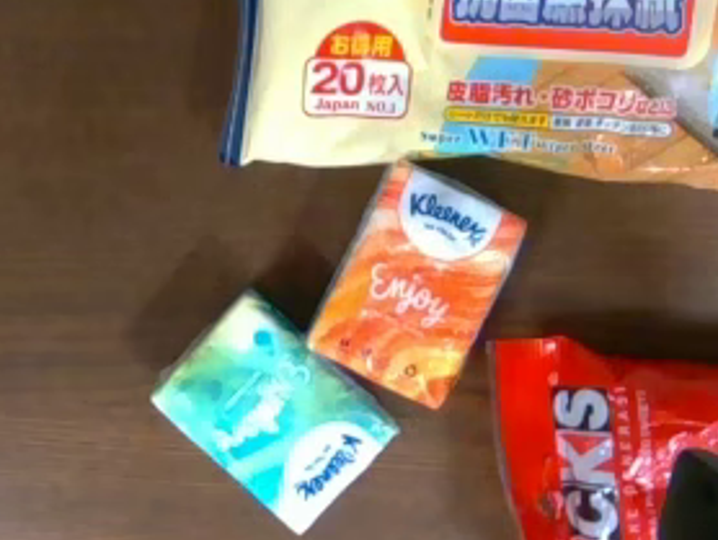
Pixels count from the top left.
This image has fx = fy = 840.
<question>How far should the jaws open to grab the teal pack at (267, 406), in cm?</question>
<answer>I'd say 5 cm.</answer>
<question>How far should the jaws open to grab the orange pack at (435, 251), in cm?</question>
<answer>I'd say 5 cm.</answer>
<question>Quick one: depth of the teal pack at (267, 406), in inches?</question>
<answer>It's 12 in away.</answer>
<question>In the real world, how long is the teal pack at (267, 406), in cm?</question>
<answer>Looks like 7 cm.</answer>
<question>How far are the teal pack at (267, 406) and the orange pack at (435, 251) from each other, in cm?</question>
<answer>I get 8 cm.</answer>
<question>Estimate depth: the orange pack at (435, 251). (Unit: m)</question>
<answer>Roughly 0.30 m.</answer>
